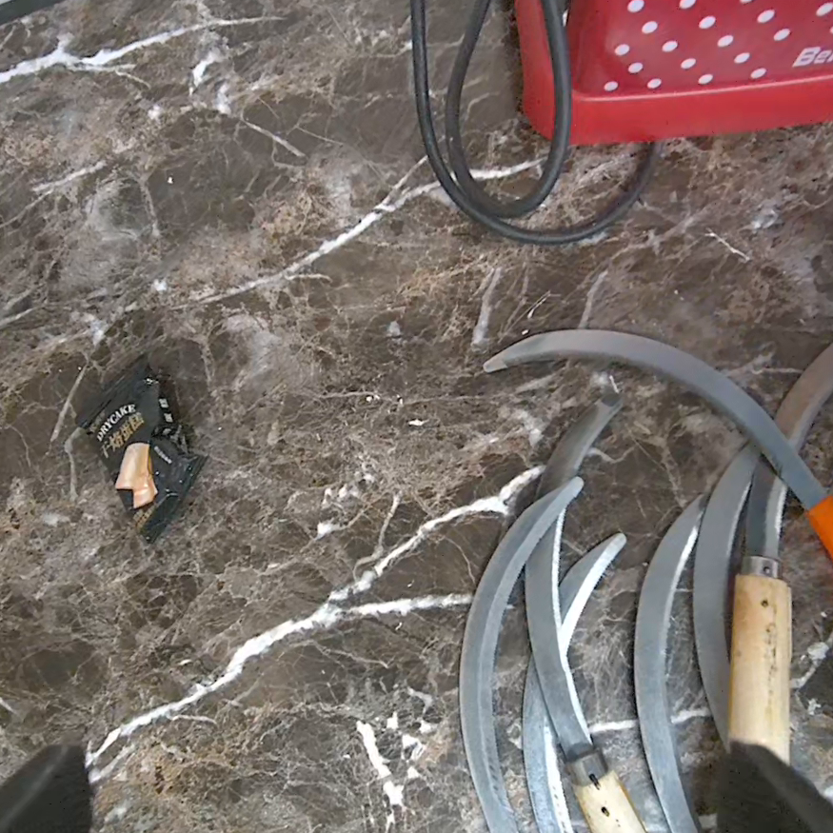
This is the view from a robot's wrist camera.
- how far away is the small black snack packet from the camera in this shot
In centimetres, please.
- 32.9 cm
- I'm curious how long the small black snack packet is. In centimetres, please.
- 7.5 cm
